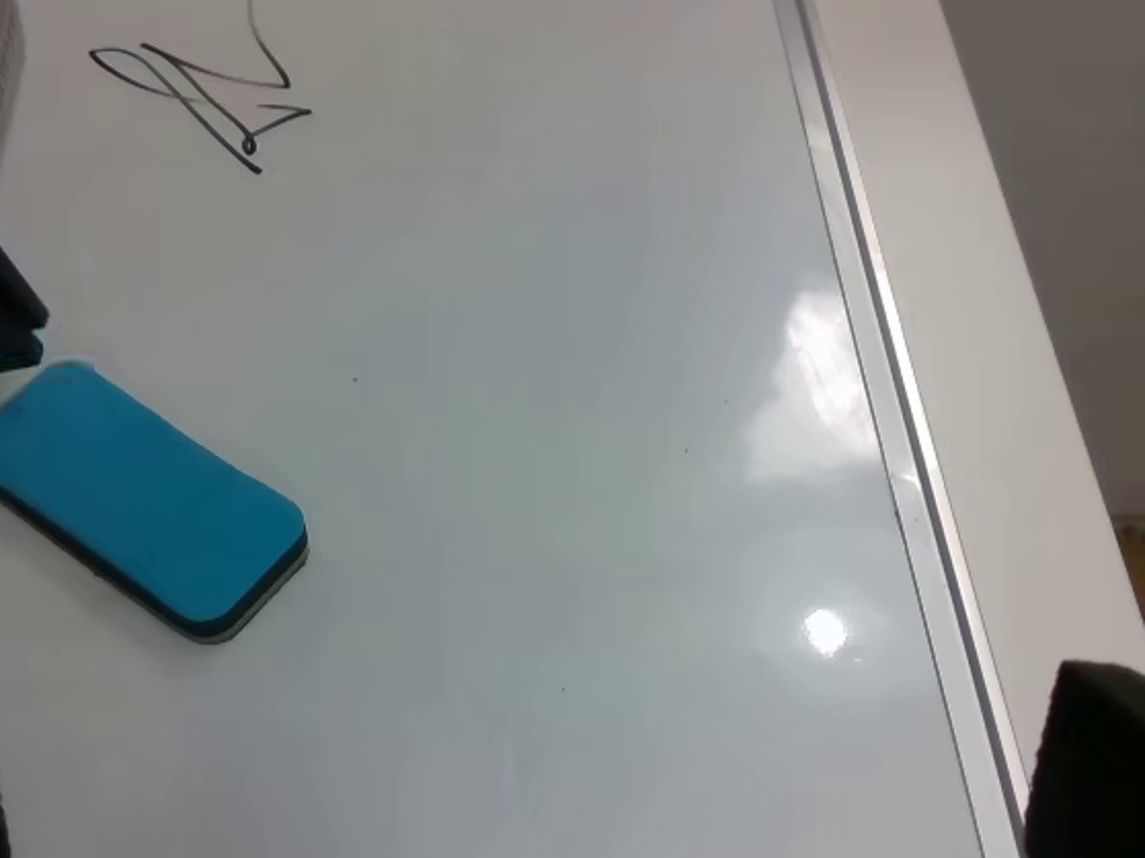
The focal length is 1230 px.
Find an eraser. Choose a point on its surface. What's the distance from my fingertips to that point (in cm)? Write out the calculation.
Where the fingertips would meet: pixel (532, 807), depth: about 12.0 cm
Eraser: pixel (136, 501), depth: about 39.2 cm
Forward = object depth - fingertip depth = 39.2 - 12.0 = 27.2 cm
Right of the fingertips: about -11.4 cm
Down from the fingertips: about -2.7 cm
Total distance = sqrt(forward^2 + right^2 + down^2) = sqrt(27.2^2 + (-11.4)^2 + (-2.7)^2) = 29.6 cm
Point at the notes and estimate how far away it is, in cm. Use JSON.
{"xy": [202, 95], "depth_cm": 53.3}
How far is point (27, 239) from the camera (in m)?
0.48
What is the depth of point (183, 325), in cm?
46.1
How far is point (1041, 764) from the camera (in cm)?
11.2
